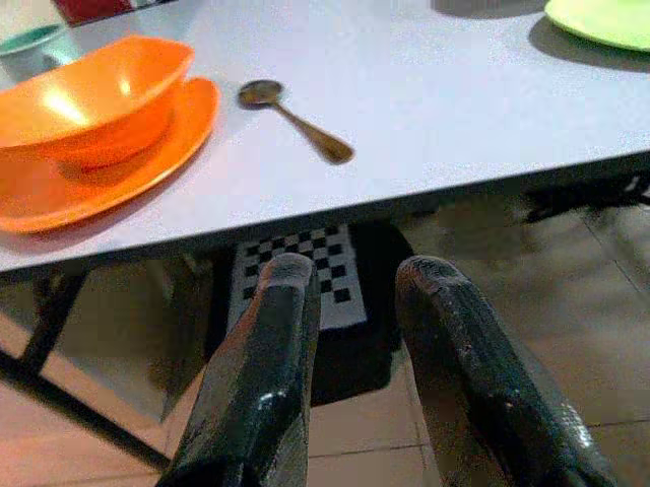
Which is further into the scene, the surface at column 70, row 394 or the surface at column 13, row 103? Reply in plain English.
The surface at column 70, row 394, I'd say.
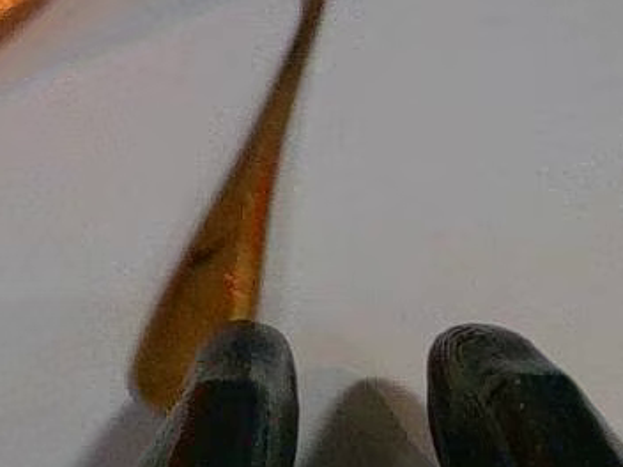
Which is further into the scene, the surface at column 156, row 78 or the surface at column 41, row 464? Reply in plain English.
The surface at column 156, row 78, I'd say.
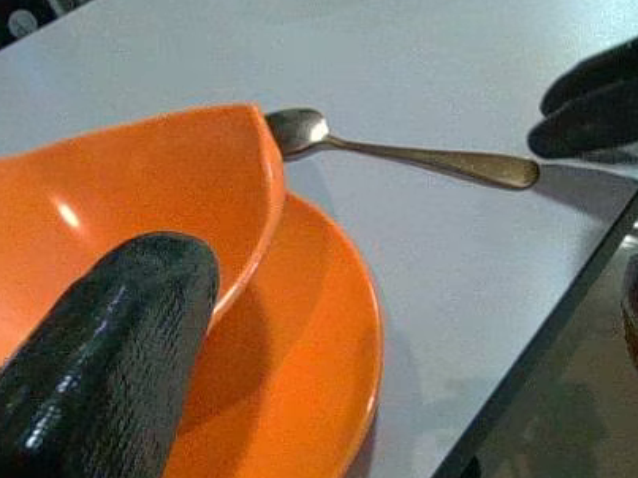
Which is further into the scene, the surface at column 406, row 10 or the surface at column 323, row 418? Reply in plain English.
The surface at column 406, row 10, I'd say.
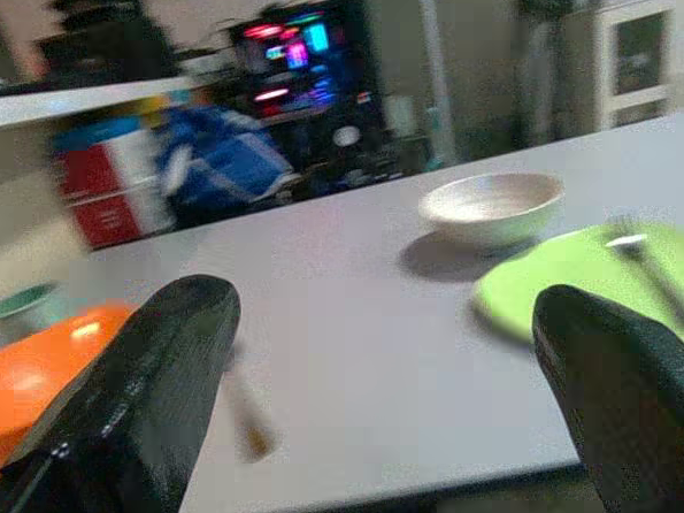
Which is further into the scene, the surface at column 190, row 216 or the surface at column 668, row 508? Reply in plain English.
The surface at column 190, row 216, I'd say.
